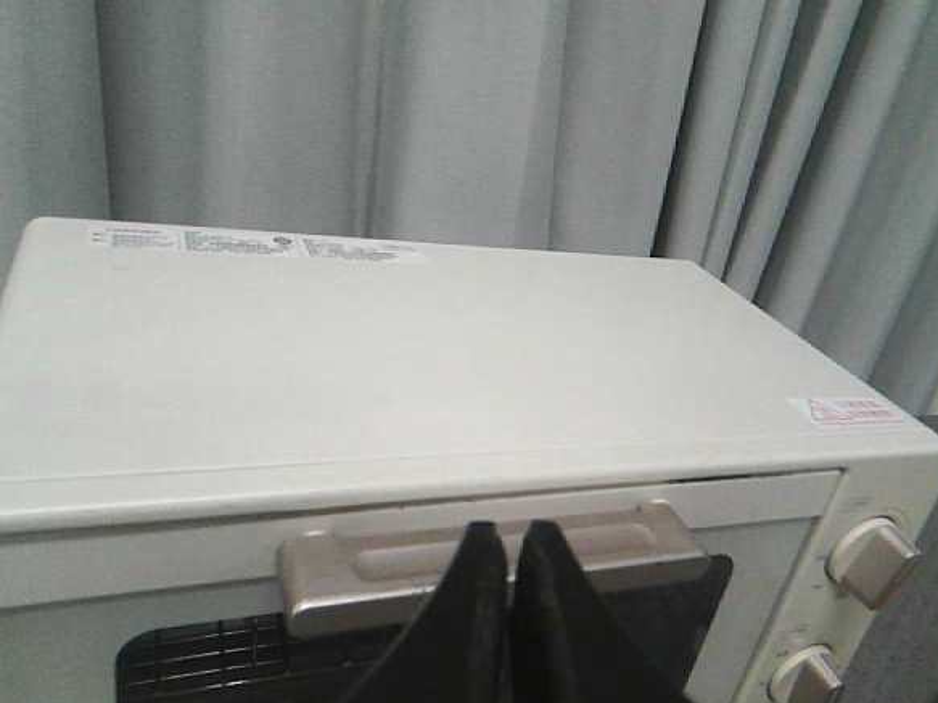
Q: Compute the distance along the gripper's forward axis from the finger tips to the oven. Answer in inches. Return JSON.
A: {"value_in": 4.7}
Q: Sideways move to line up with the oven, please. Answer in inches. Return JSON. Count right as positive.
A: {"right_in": -2.9}
